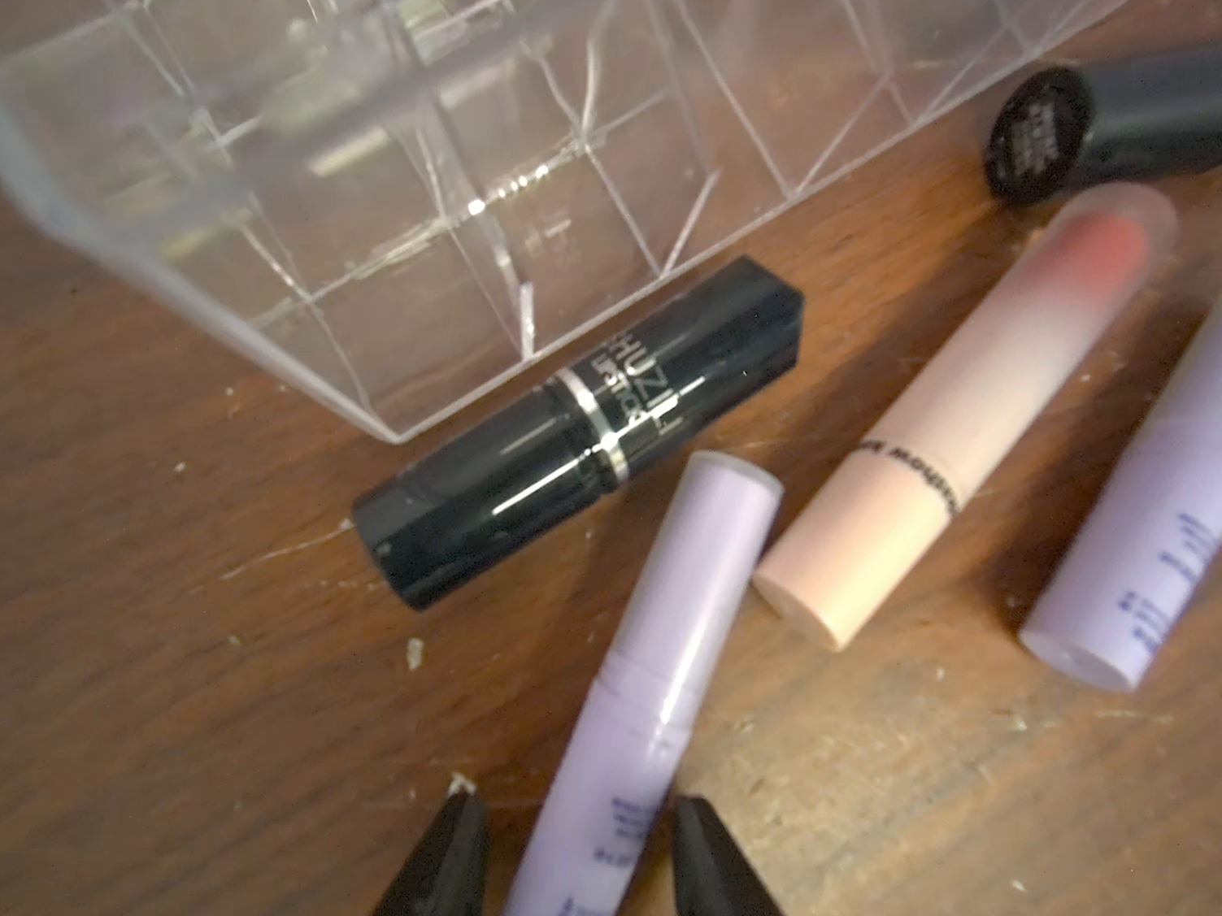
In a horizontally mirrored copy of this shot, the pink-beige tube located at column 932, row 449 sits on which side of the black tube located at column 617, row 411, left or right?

Left

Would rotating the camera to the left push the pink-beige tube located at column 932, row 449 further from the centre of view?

Yes

